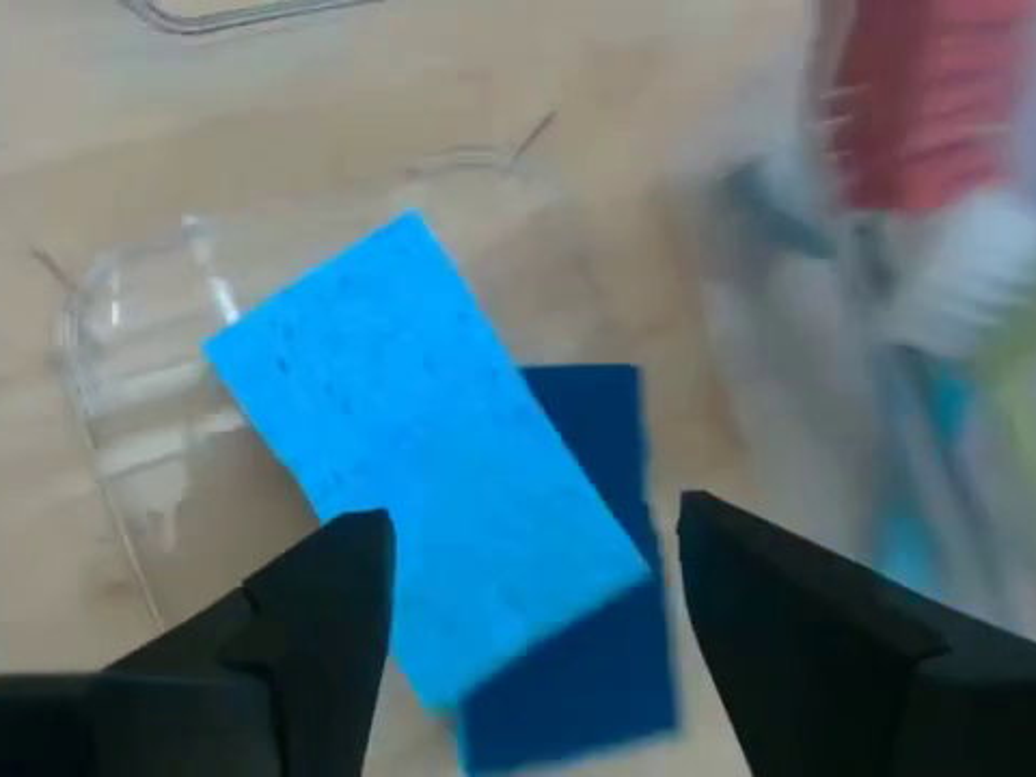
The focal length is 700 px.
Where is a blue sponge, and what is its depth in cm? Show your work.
Position in the image: (367, 374)
Edges: (305, 279), (539, 639)
Span in the image = sqrt((539 - 305)^2 + (639 - 279)^2) = 429 px
True span: about 9.9 cm
Depth = focal length * true span / span in the image = 700 * 9.9 / 429 = 16.2 cm
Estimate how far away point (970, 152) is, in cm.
13.7
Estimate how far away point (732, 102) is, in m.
0.24
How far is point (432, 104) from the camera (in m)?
0.21
